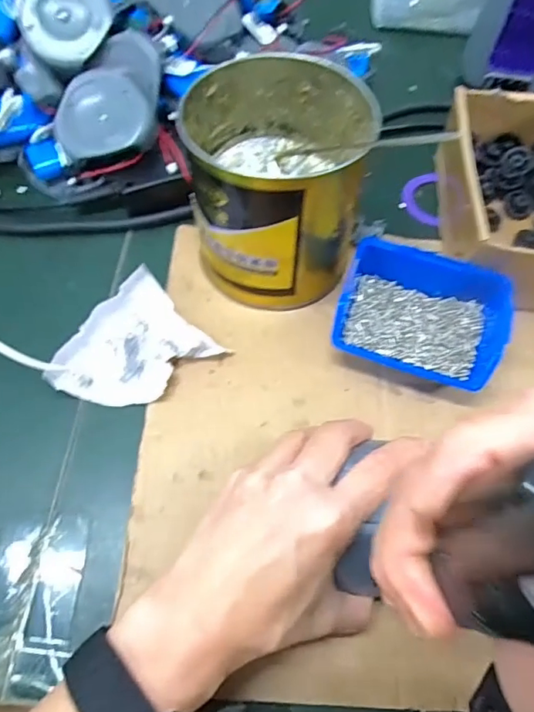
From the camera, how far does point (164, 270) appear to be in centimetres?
41.5

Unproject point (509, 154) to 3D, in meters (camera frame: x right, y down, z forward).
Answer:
(0.205, -0.171, 0.446)

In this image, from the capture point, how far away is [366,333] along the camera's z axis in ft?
1.230

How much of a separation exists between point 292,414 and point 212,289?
0.384 ft

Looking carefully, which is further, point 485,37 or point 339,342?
point 485,37

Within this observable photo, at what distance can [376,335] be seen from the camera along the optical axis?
376 millimetres

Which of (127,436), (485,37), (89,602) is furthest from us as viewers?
(485,37)

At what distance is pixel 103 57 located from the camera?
16.98 inches

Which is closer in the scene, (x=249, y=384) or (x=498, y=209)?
(x=249, y=384)

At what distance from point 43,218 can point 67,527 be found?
0.825ft

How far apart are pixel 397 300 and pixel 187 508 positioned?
209mm

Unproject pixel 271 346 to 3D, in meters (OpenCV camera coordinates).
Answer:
(0.003, -0.007, 0.383)

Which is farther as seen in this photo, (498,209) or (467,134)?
(498,209)

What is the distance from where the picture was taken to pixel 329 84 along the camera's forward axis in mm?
357

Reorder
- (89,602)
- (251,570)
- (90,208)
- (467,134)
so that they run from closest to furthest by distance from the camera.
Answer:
(251,570) < (89,602) < (467,134) < (90,208)

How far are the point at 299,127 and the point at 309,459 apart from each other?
0.260 meters

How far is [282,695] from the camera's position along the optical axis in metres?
0.284

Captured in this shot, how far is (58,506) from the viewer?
33.3 cm

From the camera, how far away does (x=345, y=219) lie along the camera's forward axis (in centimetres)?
36.1

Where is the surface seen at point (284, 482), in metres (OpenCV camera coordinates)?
(0.008, 0.058, 0.243)

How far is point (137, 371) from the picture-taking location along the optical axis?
0.374 metres

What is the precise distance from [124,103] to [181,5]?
10.9cm

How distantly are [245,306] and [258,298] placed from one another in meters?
0.014
